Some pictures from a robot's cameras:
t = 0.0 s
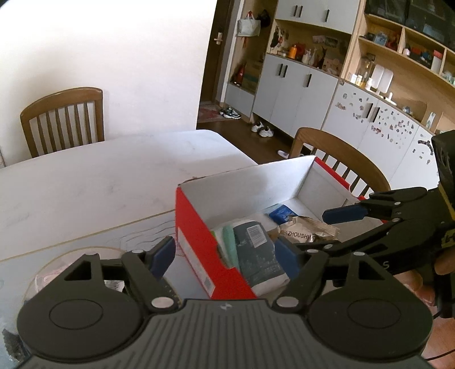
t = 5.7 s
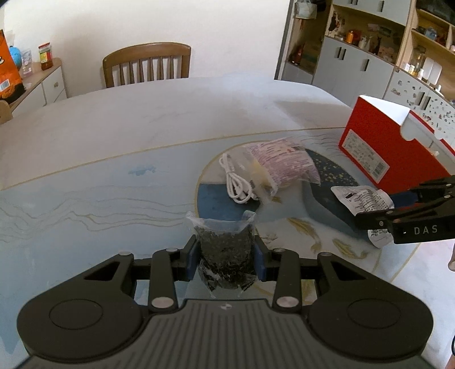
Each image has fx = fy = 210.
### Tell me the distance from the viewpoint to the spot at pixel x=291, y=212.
~23.3 centimetres

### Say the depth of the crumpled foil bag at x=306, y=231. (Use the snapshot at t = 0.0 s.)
~28.1 centimetres

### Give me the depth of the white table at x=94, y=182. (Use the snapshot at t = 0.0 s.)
~37.7 centimetres

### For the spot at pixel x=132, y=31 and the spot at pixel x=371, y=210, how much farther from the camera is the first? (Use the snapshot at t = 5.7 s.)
~56.1 centimetres

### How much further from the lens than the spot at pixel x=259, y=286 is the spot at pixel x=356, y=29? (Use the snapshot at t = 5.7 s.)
~147.9 centimetres

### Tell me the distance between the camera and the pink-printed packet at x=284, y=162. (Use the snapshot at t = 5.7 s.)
~22.3 centimetres

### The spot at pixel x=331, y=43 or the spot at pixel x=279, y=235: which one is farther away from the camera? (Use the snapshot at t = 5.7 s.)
the spot at pixel x=331, y=43

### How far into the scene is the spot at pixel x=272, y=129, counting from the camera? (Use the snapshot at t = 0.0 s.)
~252.3 centimetres

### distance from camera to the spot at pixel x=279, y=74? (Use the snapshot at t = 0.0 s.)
~206.6 centimetres

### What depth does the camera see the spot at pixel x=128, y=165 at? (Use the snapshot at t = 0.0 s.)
~43.5 centimetres

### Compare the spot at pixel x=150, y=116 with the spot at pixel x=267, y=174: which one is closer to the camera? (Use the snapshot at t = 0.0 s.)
the spot at pixel x=267, y=174

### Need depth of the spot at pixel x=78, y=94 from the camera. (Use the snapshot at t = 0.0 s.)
~77.3 centimetres

